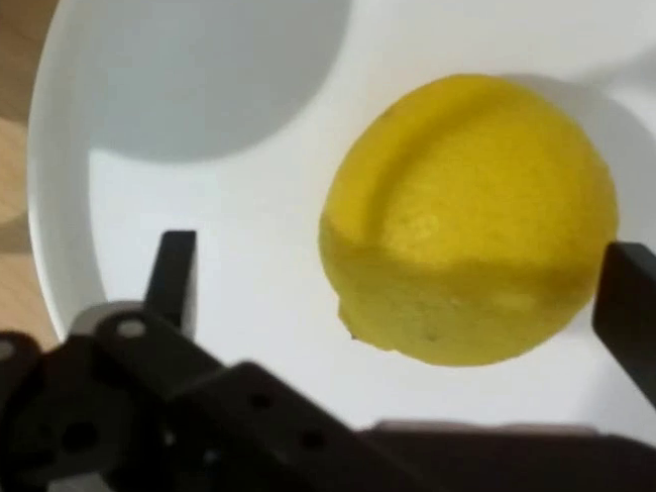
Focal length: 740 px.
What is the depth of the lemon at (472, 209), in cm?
17.9
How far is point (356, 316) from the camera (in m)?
0.183
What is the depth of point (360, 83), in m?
0.208
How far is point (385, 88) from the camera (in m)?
0.209
